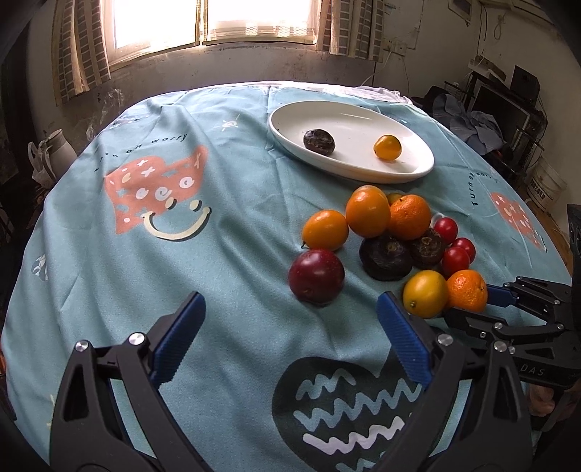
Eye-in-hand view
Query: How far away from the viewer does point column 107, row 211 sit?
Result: About 17.5 centimetres.
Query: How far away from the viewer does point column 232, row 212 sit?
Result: About 17.9 centimetres.
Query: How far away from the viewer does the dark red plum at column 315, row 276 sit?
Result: About 14.1 centimetres.
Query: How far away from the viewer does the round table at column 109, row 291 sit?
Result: About 13.2 centimetres.
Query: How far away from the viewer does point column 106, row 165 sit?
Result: About 22.4 centimetres.
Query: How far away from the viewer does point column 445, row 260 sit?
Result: About 16.8 centimetres.
